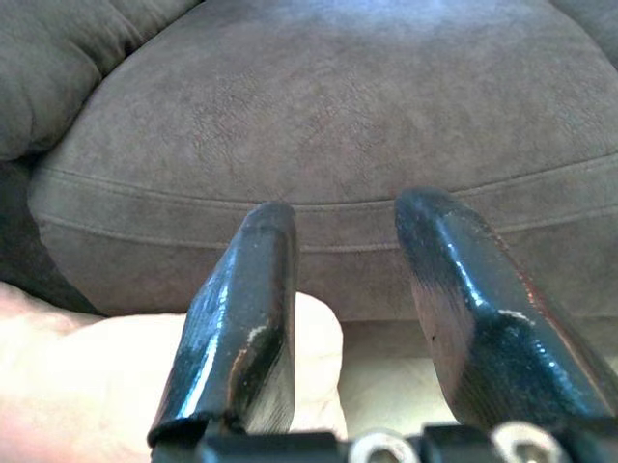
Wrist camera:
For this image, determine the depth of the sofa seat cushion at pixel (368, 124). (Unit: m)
0.297
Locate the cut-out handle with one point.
not in frame
